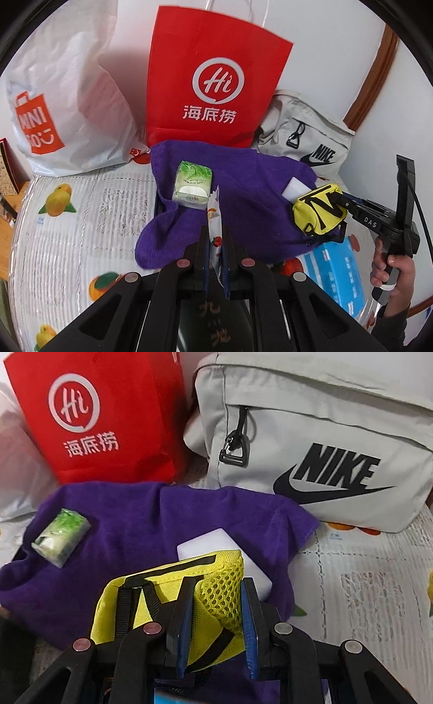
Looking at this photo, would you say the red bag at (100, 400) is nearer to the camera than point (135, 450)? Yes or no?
Yes.
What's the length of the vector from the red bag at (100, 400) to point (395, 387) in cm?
35.3
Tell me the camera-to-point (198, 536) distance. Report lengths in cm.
24.4
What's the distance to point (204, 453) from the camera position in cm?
28.7
